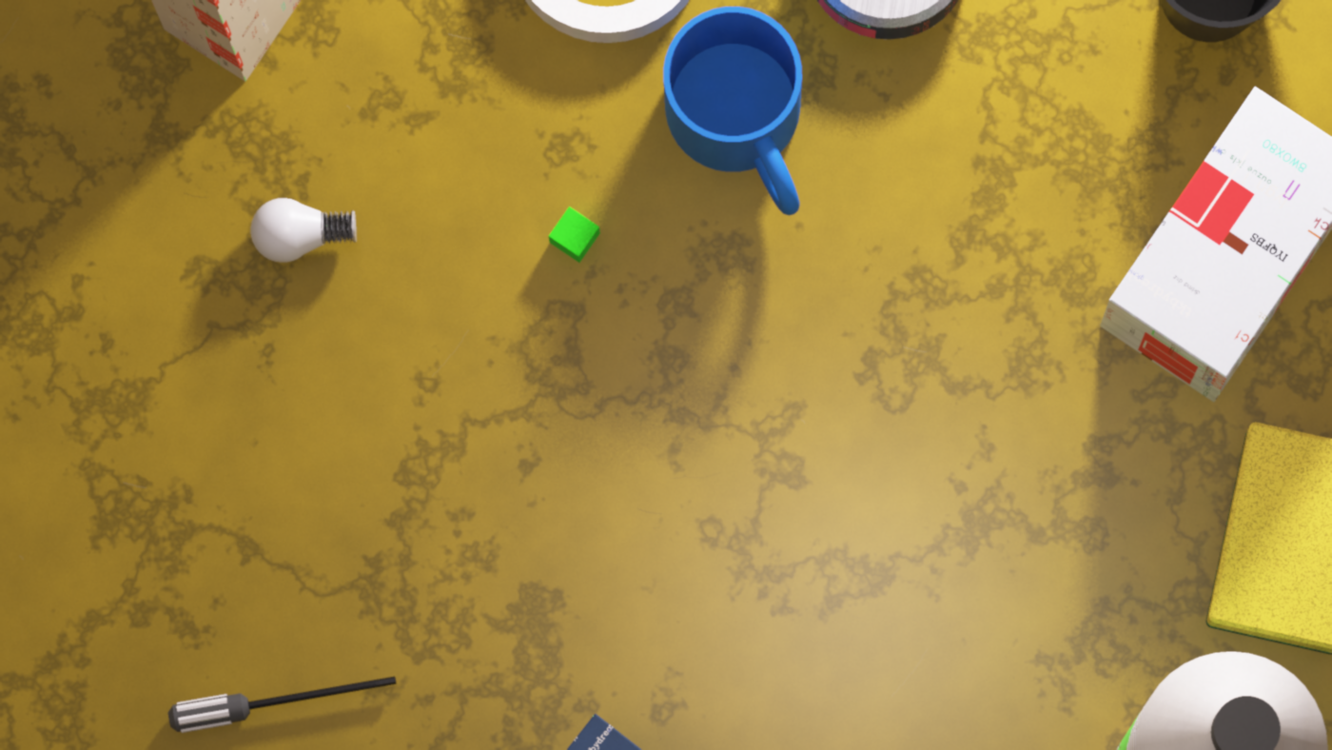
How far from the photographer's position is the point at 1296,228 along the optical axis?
2862 millimetres

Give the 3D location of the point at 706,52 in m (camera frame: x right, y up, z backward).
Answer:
(0.021, 0.165, -2.954)

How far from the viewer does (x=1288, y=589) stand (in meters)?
2.885

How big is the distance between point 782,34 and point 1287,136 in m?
0.257

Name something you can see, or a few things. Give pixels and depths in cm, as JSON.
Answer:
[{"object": "box", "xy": [1228, 247], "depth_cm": 286.1}, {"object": "bulb", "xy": [297, 229], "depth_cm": 291.5}]

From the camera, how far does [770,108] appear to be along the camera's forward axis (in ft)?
9.675

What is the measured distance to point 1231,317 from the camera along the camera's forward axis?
2855 millimetres

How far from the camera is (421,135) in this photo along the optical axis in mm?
2953

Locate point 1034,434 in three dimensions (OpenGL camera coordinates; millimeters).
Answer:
(187, -30, -2924)

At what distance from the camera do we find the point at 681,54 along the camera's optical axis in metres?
2.919

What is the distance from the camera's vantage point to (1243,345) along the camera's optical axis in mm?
2853

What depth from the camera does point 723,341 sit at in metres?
2.934

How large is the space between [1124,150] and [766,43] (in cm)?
19.2

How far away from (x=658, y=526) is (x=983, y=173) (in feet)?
0.807
